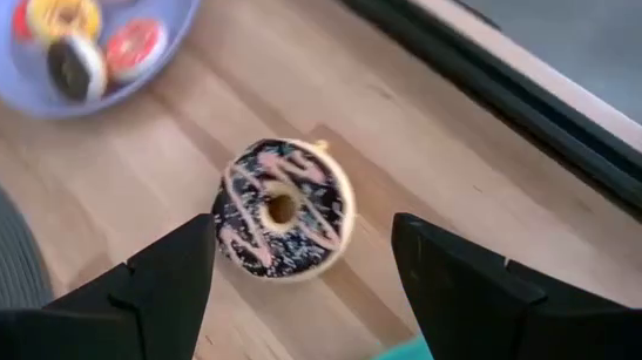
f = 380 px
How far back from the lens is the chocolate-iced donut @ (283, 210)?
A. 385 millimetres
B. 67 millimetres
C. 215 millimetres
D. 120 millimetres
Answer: C
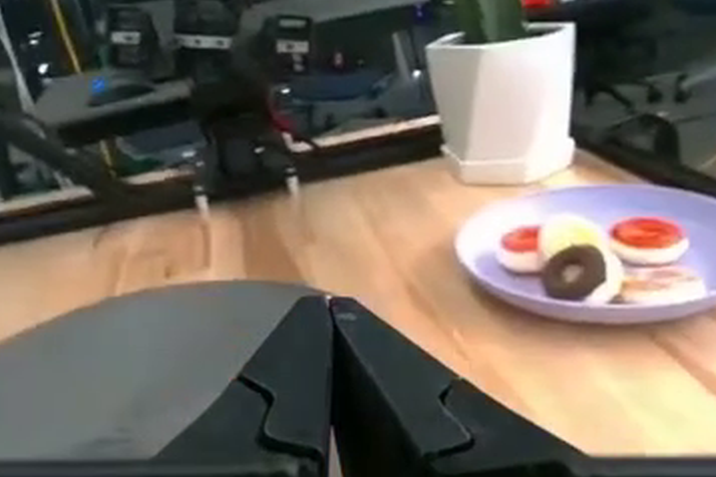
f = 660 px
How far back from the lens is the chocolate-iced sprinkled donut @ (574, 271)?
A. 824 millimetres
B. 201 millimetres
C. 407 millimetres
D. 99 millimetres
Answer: C
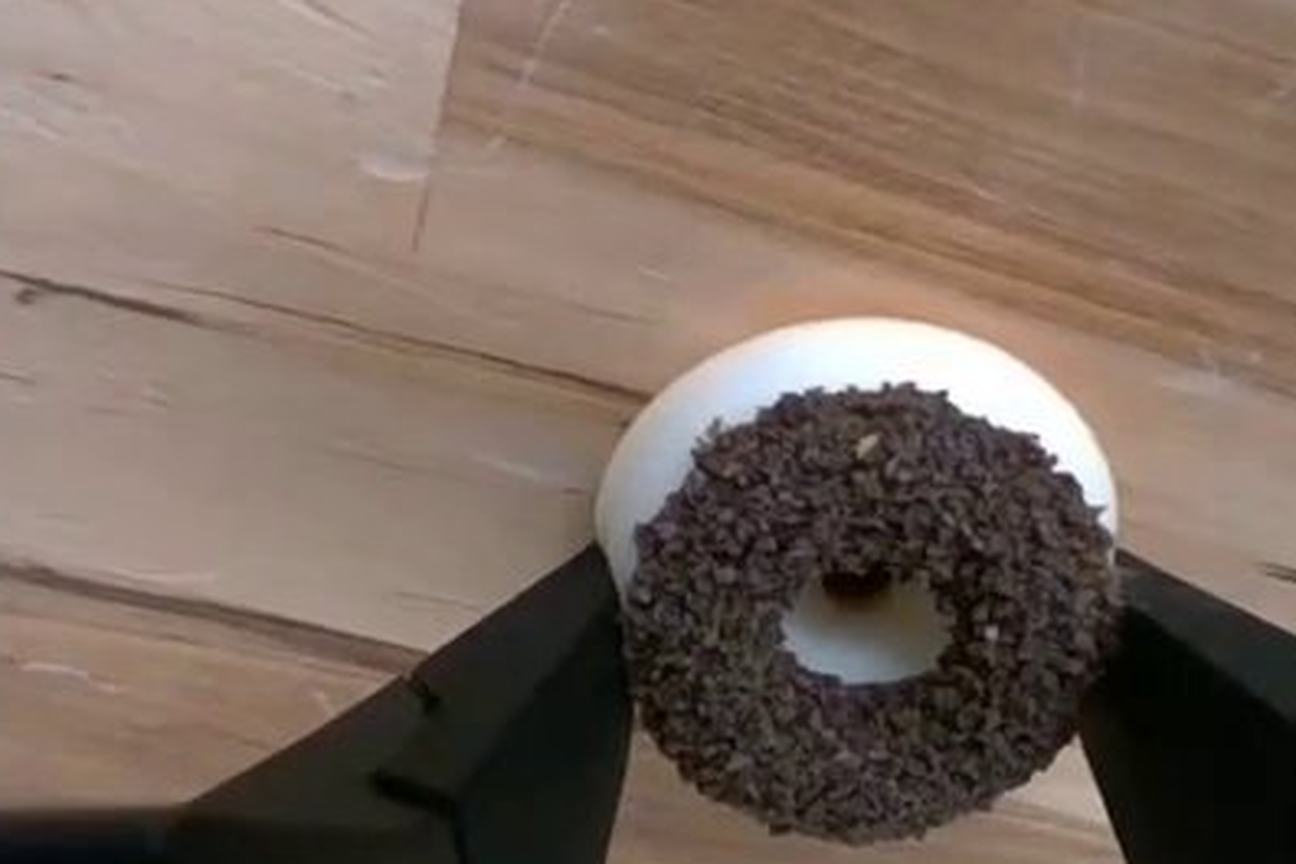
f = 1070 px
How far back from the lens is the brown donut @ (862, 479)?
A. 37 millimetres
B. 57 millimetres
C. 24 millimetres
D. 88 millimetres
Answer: D
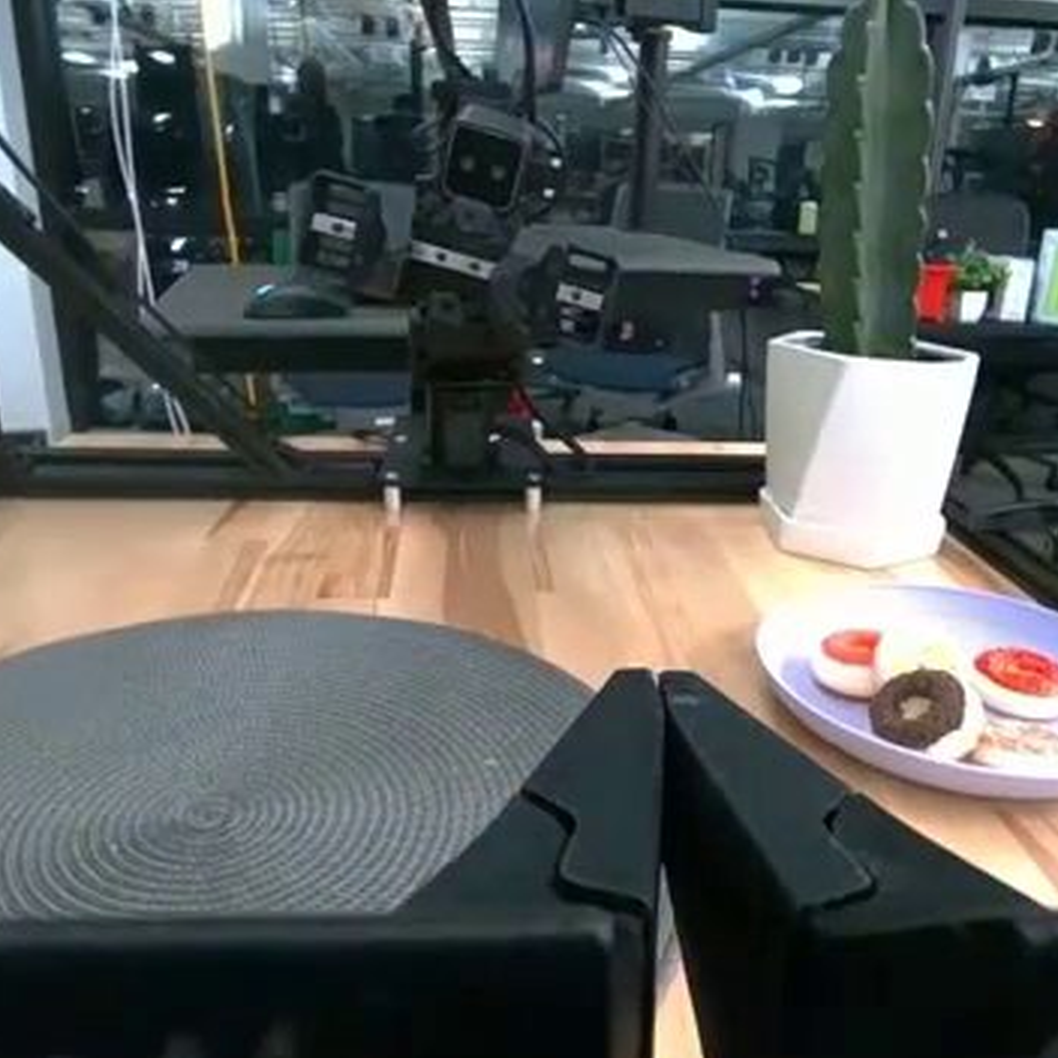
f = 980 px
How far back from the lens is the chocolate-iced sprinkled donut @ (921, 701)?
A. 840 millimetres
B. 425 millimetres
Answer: B
